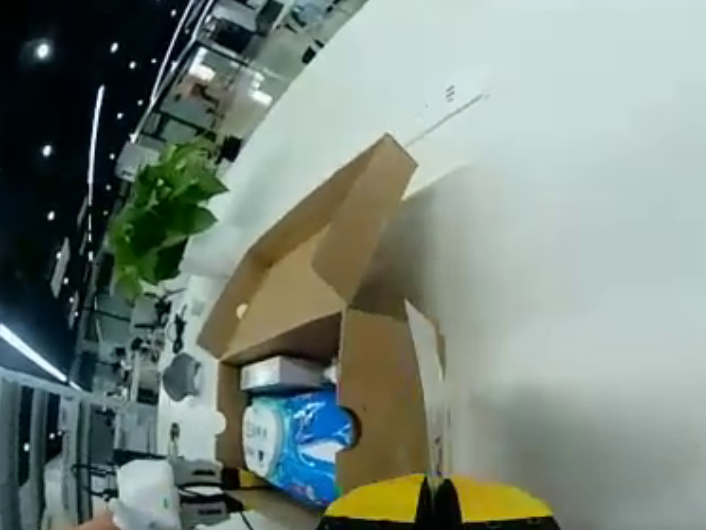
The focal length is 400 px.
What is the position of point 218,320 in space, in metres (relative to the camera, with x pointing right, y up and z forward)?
(-0.170, -0.066, 0.479)

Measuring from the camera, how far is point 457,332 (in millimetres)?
283

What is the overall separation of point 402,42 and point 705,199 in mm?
508

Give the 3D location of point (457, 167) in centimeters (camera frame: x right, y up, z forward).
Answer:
(9.1, 8.8, 34.2)

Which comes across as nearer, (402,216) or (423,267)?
(423,267)

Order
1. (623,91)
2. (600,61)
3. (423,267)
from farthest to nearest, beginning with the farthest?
(423,267), (600,61), (623,91)

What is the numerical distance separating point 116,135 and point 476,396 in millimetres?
6950

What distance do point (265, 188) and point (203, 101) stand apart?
580.0cm

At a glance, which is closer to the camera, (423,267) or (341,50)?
(423,267)

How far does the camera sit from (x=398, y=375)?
24.4 cm

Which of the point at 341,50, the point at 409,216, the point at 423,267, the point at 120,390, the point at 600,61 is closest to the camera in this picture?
the point at 600,61

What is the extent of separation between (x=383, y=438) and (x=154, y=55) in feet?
21.839

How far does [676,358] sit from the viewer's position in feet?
0.484

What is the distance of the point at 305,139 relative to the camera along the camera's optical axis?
2.445ft

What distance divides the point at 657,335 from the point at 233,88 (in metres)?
6.316

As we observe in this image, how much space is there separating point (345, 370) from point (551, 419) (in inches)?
4.92

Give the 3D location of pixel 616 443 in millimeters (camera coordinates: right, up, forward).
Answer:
(135, -93, 160)

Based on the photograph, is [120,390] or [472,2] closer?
[472,2]

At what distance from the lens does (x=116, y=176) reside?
582.5 centimetres

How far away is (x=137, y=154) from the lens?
5.783m

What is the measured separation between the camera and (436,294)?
315 millimetres

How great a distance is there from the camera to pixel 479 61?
0.365m

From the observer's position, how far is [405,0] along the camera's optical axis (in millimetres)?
605
